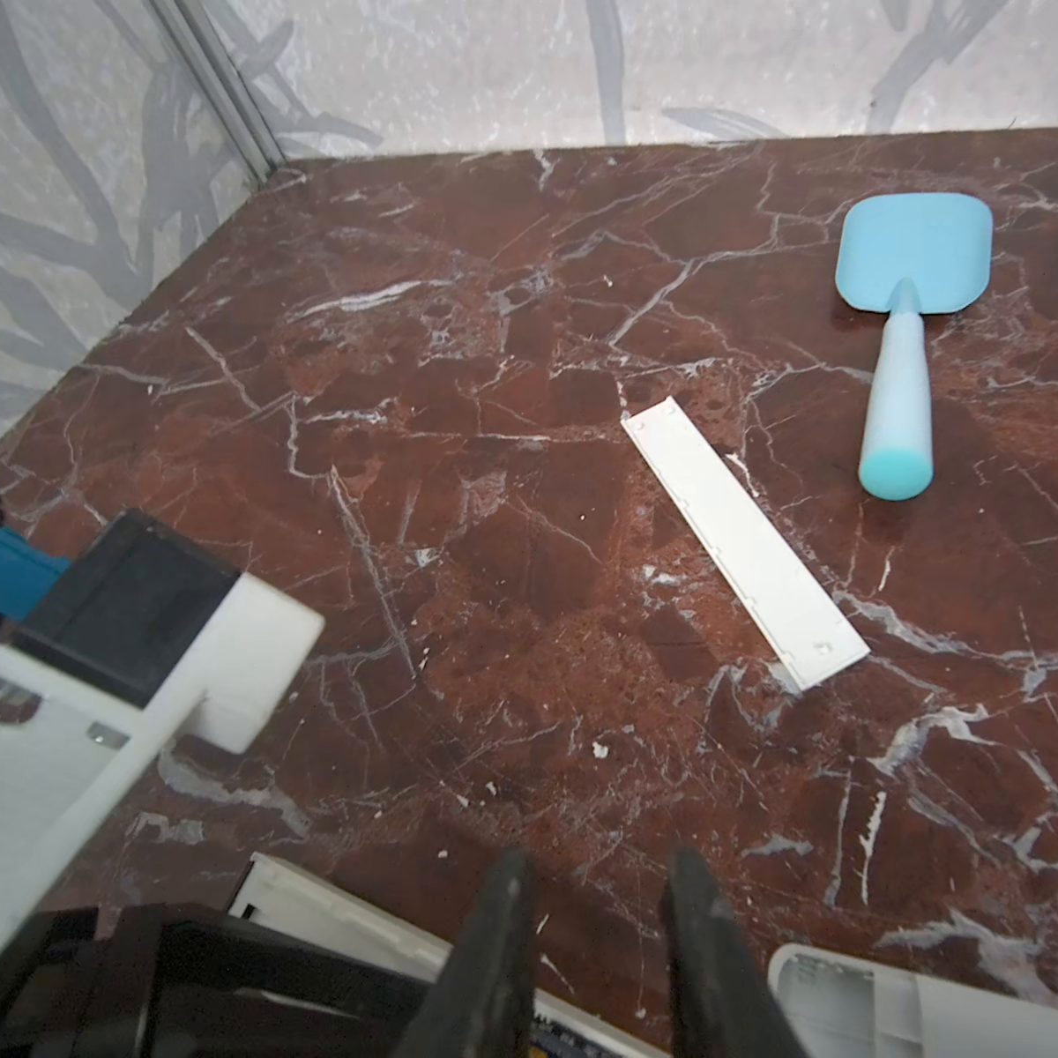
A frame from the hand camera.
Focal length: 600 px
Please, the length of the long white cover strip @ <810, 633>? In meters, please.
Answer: roughly 0.147 m
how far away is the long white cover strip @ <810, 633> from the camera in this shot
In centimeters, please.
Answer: roughly 22.4 cm
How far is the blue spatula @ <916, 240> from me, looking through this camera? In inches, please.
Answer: roughly 12.3 in
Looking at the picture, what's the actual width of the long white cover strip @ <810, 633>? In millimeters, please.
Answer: roughly 29 mm
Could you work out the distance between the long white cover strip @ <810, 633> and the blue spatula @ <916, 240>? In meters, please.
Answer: roughly 0.219 m
